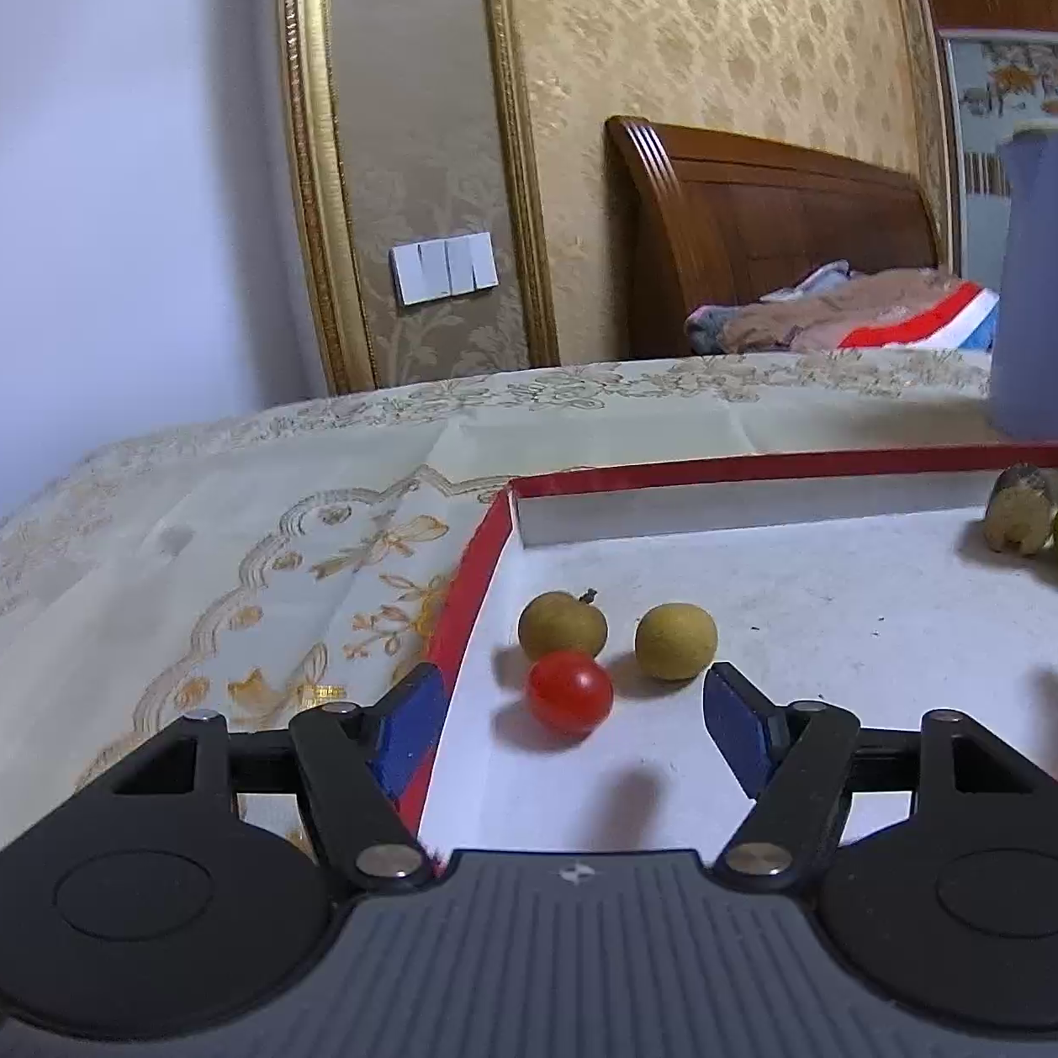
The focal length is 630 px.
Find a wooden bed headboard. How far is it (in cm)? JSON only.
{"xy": [737, 217], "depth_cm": 123.4}
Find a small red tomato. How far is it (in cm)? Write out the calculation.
Location: (569, 691)
Edges: (537, 661), (599, 723)
Apparent size = sqrt((599 - 537)**2 + (723 - 661)**2) = 88 px
Real size ~ 2.7 cm
Distance = focal length * real size / apparent size = 630 * 2.7 / 88 = 19.3 cm
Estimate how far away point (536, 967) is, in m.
0.045
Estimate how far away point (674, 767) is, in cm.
17.5
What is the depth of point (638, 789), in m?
0.170
